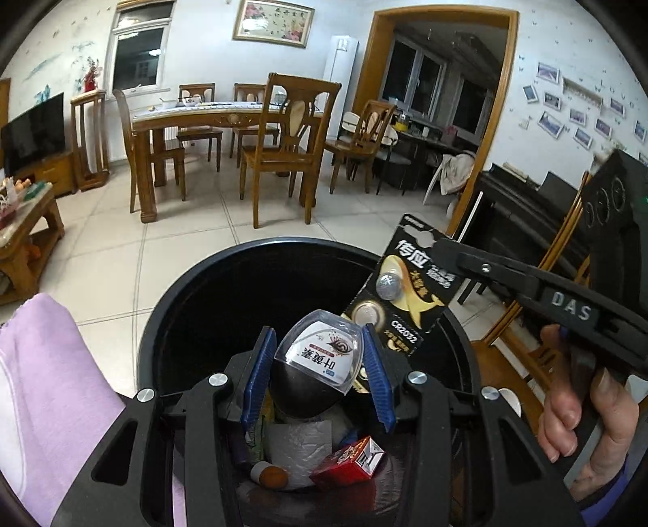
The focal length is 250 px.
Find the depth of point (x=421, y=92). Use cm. Point (x=421, y=92) is at a depth of 335 cm.
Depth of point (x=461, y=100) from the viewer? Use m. In this image, the depth of point (x=461, y=100) is roughly 3.40 m.
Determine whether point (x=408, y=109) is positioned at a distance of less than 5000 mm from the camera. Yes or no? Yes
